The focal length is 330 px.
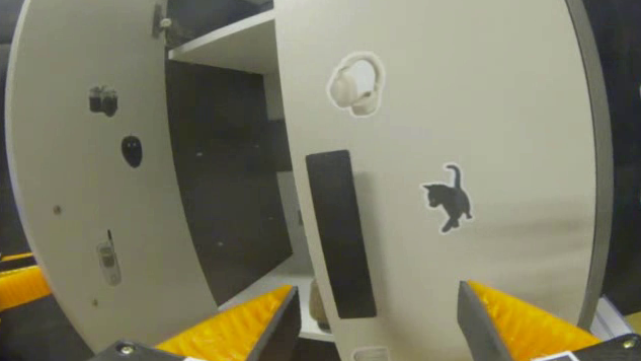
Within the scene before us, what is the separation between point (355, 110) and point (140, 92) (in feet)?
0.944

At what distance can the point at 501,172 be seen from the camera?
235mm

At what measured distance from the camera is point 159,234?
37.9 centimetres

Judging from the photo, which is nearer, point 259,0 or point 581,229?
point 581,229

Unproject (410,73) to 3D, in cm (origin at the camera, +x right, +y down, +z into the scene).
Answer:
(7.2, -9.9, 24.5)

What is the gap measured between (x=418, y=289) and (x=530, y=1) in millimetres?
313

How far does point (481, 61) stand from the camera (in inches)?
8.74

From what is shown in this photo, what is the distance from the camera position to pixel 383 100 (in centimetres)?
25.9

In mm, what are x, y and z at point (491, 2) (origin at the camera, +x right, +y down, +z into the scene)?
(137, -168, 206)

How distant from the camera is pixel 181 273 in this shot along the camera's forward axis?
401 mm

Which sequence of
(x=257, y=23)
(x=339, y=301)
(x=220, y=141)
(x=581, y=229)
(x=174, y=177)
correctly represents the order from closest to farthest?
(x=581, y=229)
(x=339, y=301)
(x=257, y=23)
(x=174, y=177)
(x=220, y=141)

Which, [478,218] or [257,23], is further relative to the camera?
[257,23]

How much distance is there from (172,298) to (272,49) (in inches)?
17.15

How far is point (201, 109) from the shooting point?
48.0cm

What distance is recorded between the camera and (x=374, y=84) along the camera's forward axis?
0.848 ft

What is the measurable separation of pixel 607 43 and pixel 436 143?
0.472 metres

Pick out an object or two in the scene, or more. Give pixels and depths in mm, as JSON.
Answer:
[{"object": "shoe cabinet", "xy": [232, 46], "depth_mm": 424}]

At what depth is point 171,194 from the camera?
408 mm
